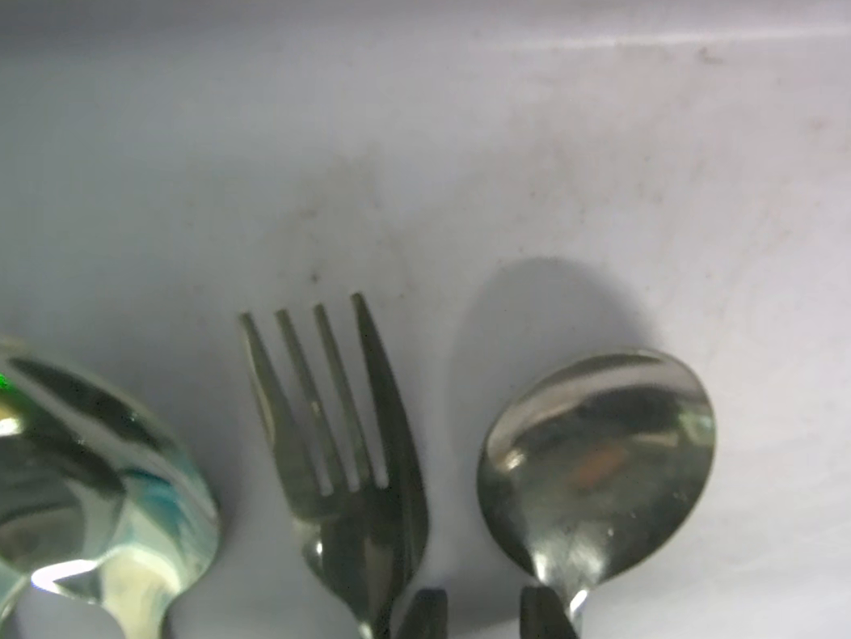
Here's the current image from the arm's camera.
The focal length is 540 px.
- Is the pointing axis of your fingers within 2 inches of the fork at (358, 528)?
1. No 2. Yes
- 2. Yes
- Is the pointing axis of your fingers within 1 inch of the lilac tray at (799, 154)?
1. No 2. Yes
- 1. No
- How far forward must the end effector still travel before its fingertips come level with the lilac tray at (799, 154)?
1. 0.8 inches 2. 0.4 inches 3. 0.2 inches 4. 1.7 inches
- 1. 0.8 inches
